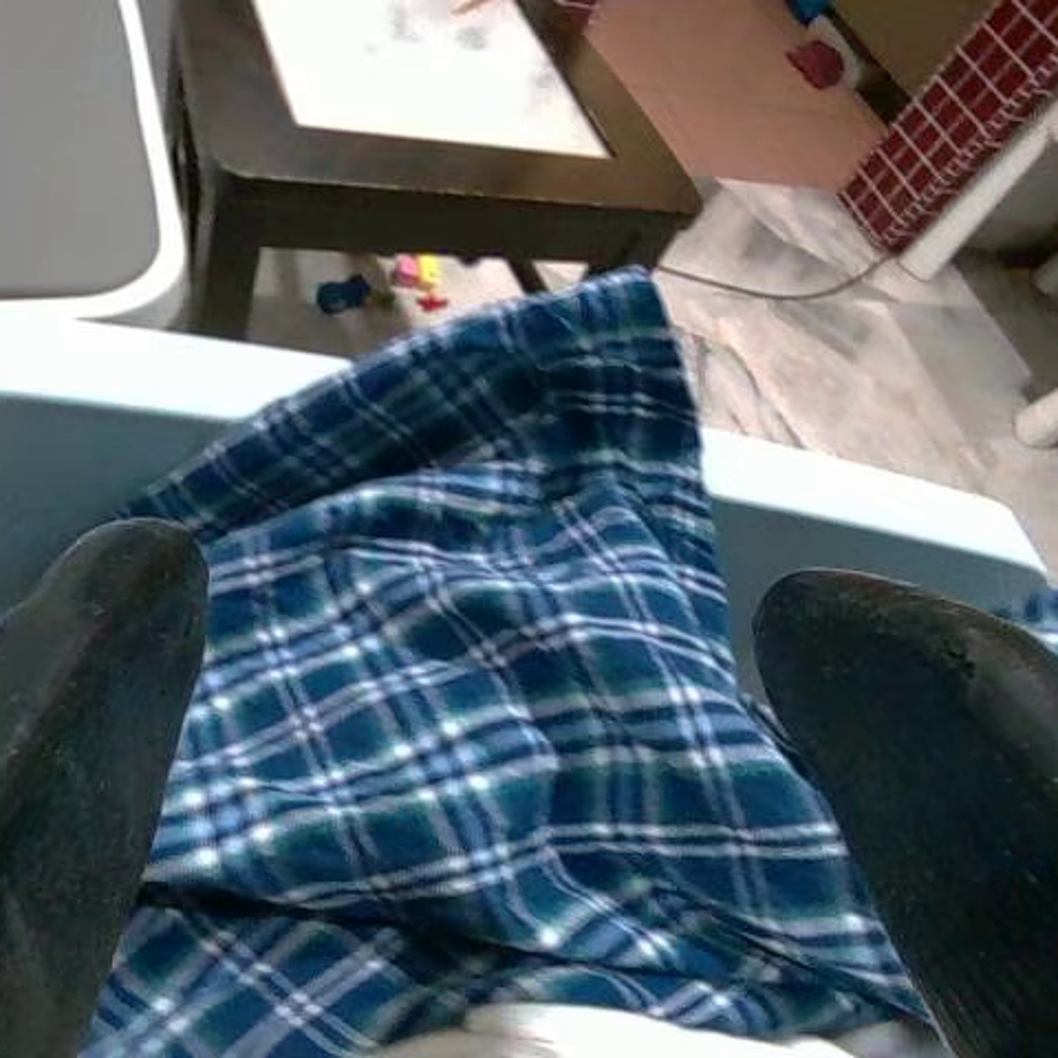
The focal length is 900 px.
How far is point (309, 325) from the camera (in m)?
1.142
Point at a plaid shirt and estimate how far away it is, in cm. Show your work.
Position in the image: (452, 730)
Endpoints: (469, 318), (501, 999)
Span in pixels = √((501 - 469)² + (999 - 318)²) = 682 px
Real span ≈ 13.5 cm
Depth = focal length × real span / span in pixels = 900 × 13.5 / 682 = 17.8 cm
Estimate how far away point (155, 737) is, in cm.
8.5
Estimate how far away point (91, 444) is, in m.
0.216
